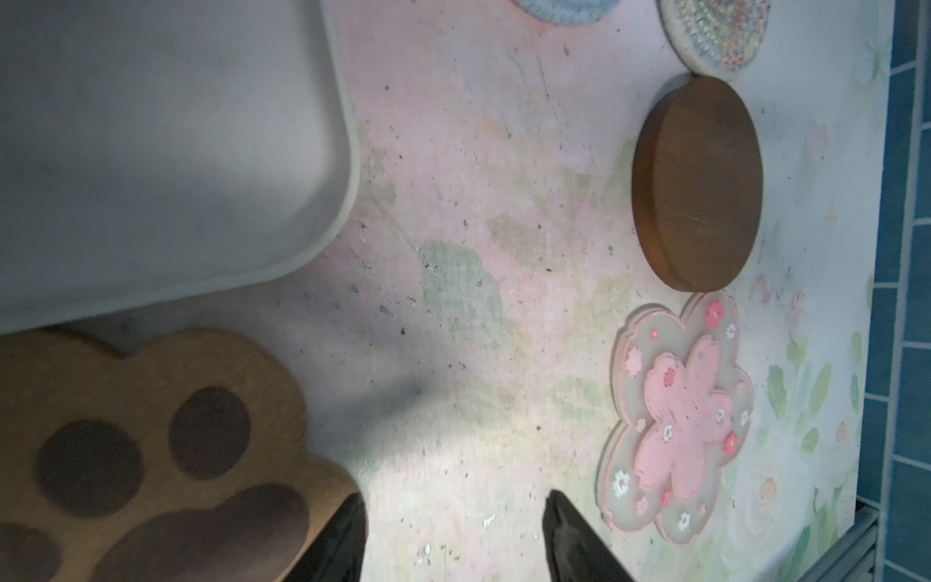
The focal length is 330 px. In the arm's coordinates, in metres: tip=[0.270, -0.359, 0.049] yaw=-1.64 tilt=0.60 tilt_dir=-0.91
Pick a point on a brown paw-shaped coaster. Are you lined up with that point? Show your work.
Brown paw-shaped coaster: at (151, 454)
Where the gripper would land if it went straight down: (405, 449)
Error right in the picture ≈ -0.076 m
Error up in the picture ≈ 0.015 m
Picture right, in the arm's axes = (cos(yaw), sin(yaw)) = (cos(-1.64), sin(-1.64)) = (-0.069, -0.998)
Picture up, in the arm's axes = (-sin(yaw), cos(yaw)) = (0.998, -0.069)
Move = error right · picture right + error up · picture up = -0.076 · (-0.069, -0.998) + 0.015 · (0.998, -0.069) = (0.020, 0.075) m
Target = tip + move = (0.270, -0.359) + (0.020, 0.075) = (0.290, -0.284) m
Distance to move = √(0.020² + 0.075²) = 0.078 m
Lined up (within 0.02 m)? 0.078 ≥ 0.02, so no
